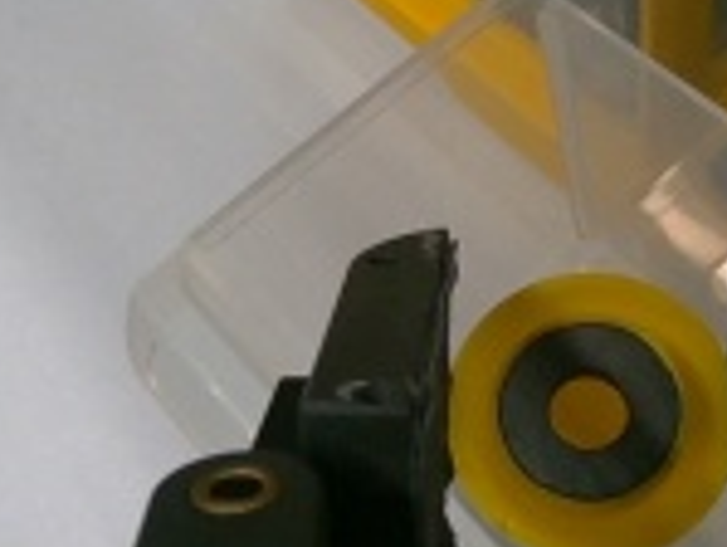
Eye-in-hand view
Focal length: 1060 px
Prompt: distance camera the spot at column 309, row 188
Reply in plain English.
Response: The spot at column 309, row 188 sits 6.1 inches from the camera.

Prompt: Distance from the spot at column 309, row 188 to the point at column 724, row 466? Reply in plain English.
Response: The estimated distance from the spot at column 309, row 188 to the point at column 724, row 466 is 3.3 inches.

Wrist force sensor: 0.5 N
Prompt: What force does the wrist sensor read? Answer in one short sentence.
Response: The wrist force sensor reads 0.5 N.

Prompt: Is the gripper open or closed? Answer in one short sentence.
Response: I can't tell, because not enough of the gripper is in view.

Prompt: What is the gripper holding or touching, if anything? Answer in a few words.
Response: Not clear from this view

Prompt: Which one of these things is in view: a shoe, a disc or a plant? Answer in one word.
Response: Disc

